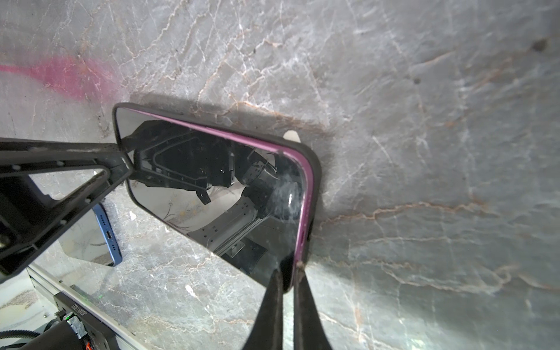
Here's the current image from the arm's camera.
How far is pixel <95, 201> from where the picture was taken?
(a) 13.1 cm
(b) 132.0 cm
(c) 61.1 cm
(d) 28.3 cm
(a) 13.1 cm
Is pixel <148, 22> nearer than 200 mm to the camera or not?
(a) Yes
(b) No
(a) Yes
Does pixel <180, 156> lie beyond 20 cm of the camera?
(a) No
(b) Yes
(a) No
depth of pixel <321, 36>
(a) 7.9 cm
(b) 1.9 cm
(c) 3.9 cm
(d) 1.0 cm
(a) 7.9 cm
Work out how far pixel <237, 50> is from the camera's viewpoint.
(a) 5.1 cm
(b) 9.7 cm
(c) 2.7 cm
(b) 9.7 cm
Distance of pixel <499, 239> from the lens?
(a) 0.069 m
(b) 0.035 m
(a) 0.069 m
